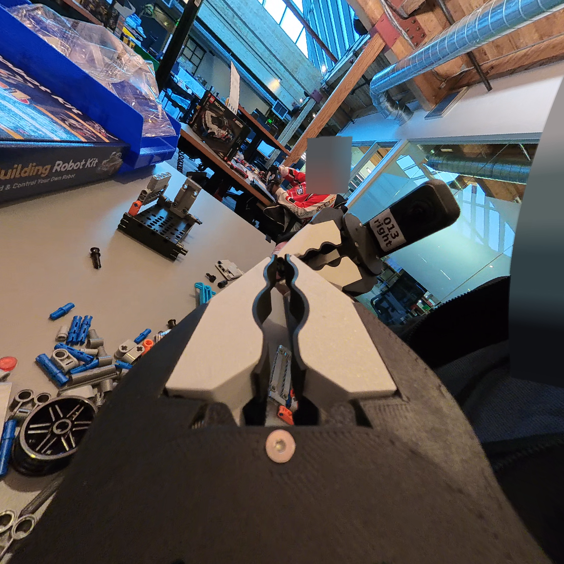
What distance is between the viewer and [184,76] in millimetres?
4678

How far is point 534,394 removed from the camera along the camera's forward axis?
0.711 feet

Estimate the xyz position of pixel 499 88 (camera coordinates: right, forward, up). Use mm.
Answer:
(2428, 2637, 2156)

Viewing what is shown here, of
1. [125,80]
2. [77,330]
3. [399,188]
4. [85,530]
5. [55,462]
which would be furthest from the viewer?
[399,188]

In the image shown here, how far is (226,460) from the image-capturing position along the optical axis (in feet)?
0.15

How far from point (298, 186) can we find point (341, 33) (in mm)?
4600

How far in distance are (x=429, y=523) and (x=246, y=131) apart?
1798 mm

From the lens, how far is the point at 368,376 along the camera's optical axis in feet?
0.22

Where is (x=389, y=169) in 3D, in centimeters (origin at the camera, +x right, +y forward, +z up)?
(184.1, 403.5, 192.6)

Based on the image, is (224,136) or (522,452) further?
(224,136)

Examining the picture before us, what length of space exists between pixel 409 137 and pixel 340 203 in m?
2.71

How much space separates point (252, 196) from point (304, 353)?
190.1 cm

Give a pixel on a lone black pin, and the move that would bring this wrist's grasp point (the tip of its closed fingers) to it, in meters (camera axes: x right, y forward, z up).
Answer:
(95,258), offset (-0.178, 0.075, 0.007)

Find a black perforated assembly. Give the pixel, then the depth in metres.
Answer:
(160, 222), 0.314 metres

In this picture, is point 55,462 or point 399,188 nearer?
point 55,462

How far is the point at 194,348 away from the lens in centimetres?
7.6

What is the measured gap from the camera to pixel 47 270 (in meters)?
0.19

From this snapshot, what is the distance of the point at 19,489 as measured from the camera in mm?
109

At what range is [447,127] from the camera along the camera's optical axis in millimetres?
3070
